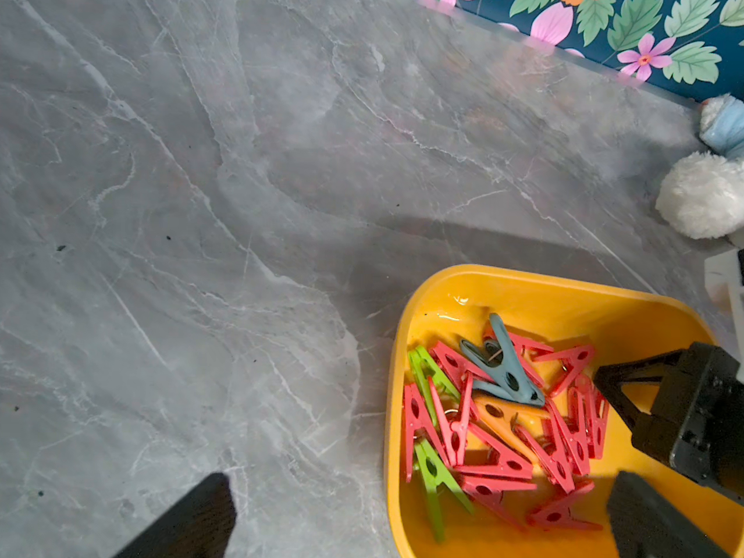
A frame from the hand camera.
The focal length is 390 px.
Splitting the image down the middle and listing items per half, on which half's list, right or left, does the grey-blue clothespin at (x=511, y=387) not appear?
left
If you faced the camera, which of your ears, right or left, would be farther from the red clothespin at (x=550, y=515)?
right
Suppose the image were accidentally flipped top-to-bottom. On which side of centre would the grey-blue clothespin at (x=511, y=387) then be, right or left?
right
